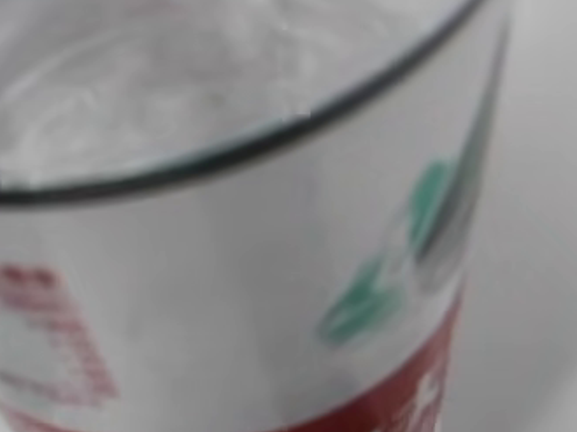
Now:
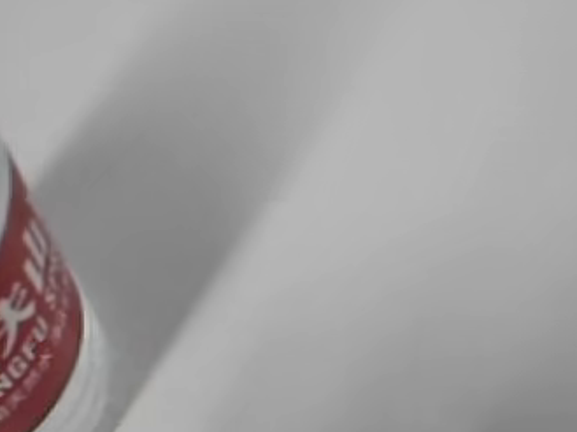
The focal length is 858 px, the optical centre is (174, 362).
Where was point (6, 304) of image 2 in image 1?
[429, 380]
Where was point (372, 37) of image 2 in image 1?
out of view
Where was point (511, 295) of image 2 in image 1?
out of view
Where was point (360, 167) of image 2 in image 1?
out of view
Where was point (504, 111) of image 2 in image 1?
out of view
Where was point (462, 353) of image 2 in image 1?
out of view
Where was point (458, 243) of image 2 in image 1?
out of view
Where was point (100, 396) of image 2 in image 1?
out of view
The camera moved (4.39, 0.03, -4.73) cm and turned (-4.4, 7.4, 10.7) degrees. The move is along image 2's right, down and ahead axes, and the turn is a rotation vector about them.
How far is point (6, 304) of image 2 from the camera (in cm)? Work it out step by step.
In image 1: (429, 380)
Lens distortion: small
Without the rotation = (429, 380) rotated by (4.4, -7.4, -10.7) degrees = (306, 278)
Disparity in x = 306 - 6 = 300 px
Pixels from centre = 306 - 174 = 132 px
Depth = (focal length * move right - pixels from centre * move ahead) / disparity = (858 * 4.39 - 132 * (-4.73)) / 300 = (3766.62 - (-624.36)) / 300 = 4390.98 / 300 = 14.6 cm
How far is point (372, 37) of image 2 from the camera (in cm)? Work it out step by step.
In image 1: out of view, so can't triangulate
Depth by eye ≈ 25.4 cm
